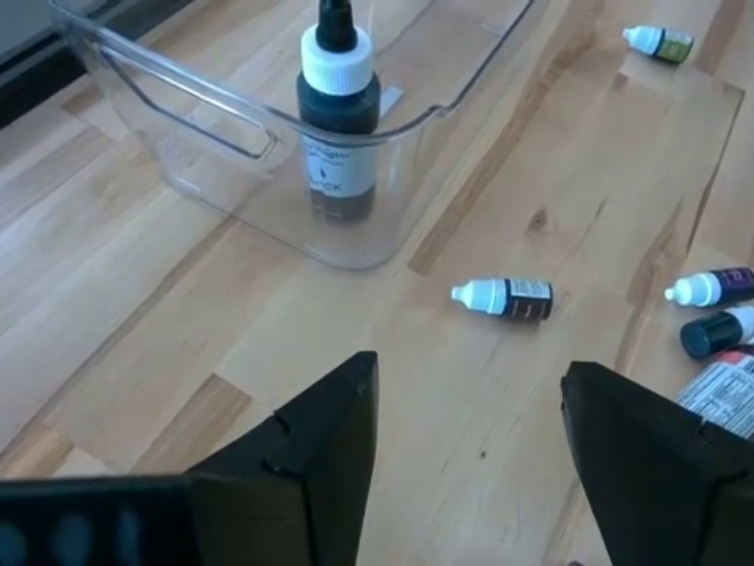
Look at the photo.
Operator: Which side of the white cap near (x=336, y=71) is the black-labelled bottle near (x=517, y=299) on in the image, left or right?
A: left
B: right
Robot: B
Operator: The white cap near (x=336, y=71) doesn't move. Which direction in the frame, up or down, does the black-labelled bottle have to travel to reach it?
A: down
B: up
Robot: B
